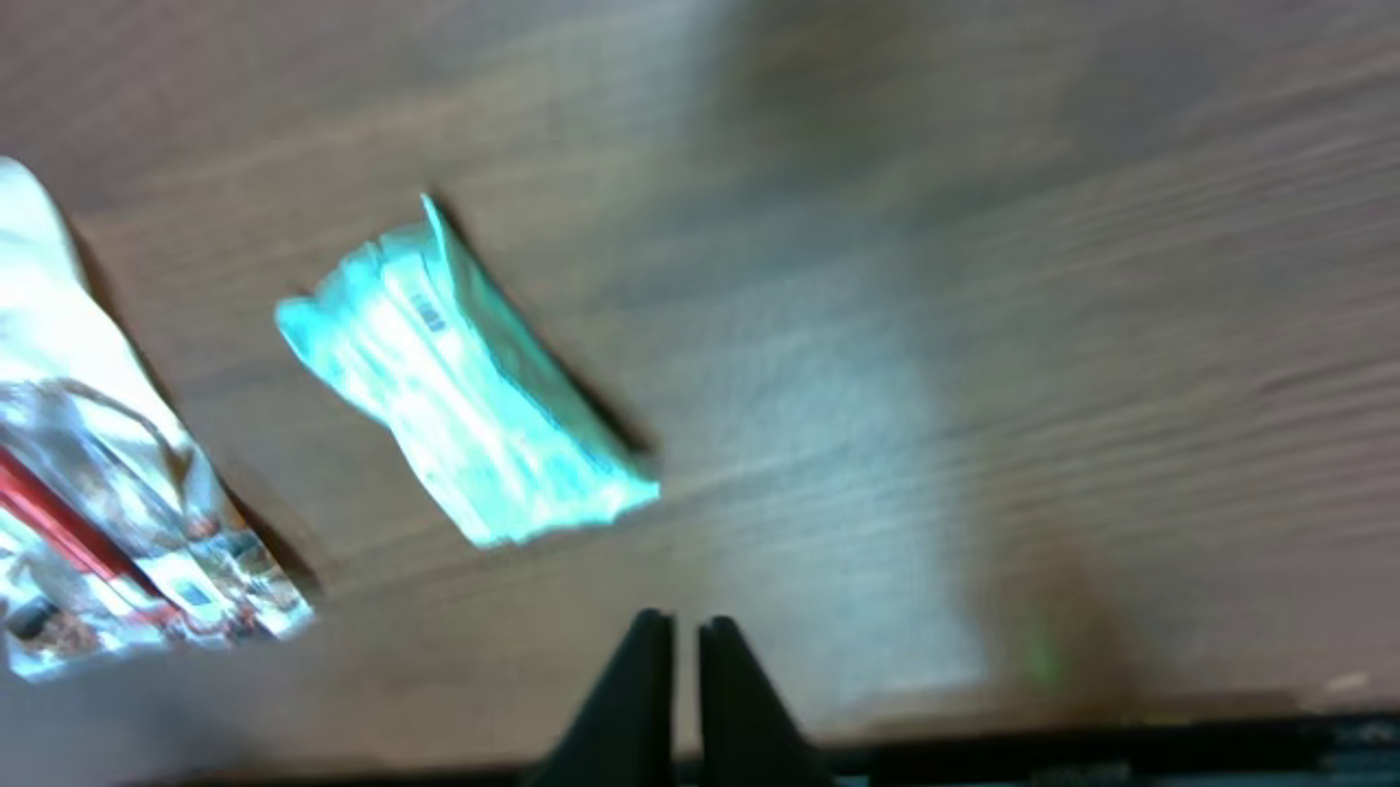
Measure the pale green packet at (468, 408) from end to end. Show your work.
Real size: about 12.4 cm
Opposite edges: (346, 256), (562, 525)
Size in the image = sqrt((562 - 346)^2 + (525 - 256)^2) = 345 px
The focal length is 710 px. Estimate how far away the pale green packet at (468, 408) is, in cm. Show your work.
Distance = focal length * real size / size in the image = 710 * 12.4 / 345 = 25.5 cm
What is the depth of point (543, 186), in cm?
22.2
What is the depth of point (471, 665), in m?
0.375
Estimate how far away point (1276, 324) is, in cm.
22.1
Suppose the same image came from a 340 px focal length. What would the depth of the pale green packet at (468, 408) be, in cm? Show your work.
Distance = focal length * real size / size in the image = 340 * 12.4 / 345 = 12.2 cm
